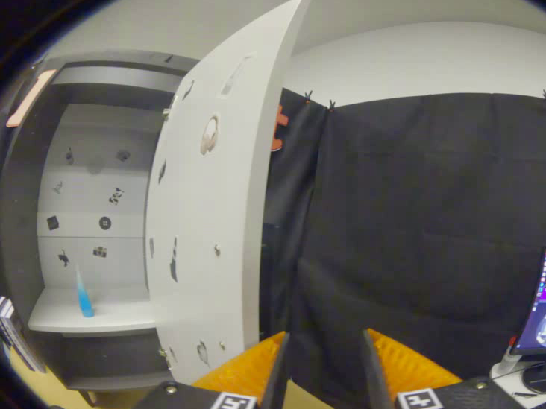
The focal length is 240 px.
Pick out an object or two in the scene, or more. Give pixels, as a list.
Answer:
- white cabinet (68,80)

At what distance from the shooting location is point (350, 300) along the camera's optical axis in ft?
2.998

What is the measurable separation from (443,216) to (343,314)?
63.9cm

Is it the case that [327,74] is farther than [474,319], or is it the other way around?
[327,74]

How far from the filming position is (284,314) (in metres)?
1.262

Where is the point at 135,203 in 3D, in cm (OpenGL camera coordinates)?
(-42.4, 2.2, -66.5)

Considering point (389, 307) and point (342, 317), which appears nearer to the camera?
point (389, 307)

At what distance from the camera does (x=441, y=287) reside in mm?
632

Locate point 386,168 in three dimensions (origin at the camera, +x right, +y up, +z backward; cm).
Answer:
(43.8, 17.7, -89.2)

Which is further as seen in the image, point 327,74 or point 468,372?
point 327,74

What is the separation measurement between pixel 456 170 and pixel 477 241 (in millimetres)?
290

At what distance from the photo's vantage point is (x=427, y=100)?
79.3 cm

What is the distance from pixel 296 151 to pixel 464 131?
779 mm

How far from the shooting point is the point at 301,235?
1.236 m

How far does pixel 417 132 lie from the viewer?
2.646 feet

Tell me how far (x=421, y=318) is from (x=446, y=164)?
655 mm

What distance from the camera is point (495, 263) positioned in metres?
0.502

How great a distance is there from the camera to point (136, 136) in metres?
0.660
